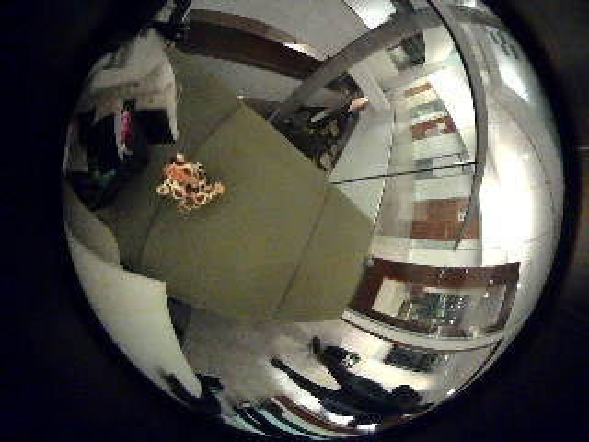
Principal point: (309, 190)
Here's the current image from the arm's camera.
- is the camera less than 70 cm away from the olive-green table @ x=265, y=231
Answer in JSON.
- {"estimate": true}
- Estimate the distance between the camera and the point at x=289, y=249. Give it in centimeters. Answer in JSON.
- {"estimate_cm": 54.1}
- What's the camera's distance to the point at x=319, y=234? Give it in centimeters. Answer in JSON.
- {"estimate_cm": 64.9}
- Checking: how far is the point at x=253, y=244 from my camera right now? Give it in centimeters. Answer in JSON.
- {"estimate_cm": 44.9}
- 20 cm: is the point at x=216, y=244 farther than that from the camera? Answer in JSON.
- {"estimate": true}
